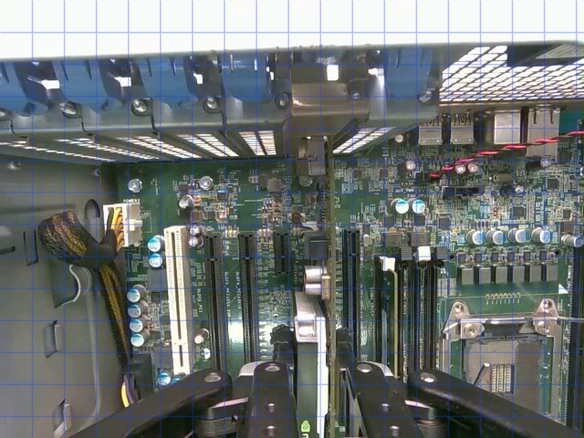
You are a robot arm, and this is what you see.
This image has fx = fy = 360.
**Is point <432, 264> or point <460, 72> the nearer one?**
point <460, 72>

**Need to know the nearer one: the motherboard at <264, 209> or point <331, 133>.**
point <331, 133>

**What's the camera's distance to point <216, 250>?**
8.3 in

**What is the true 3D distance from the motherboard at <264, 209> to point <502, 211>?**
5.7 in

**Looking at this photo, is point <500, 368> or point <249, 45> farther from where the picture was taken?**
point <500, 368>

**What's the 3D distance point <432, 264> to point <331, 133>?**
4.7 in

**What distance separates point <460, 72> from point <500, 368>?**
7.5 in

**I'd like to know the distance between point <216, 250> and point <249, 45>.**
6.3 in

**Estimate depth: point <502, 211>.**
8.5 in

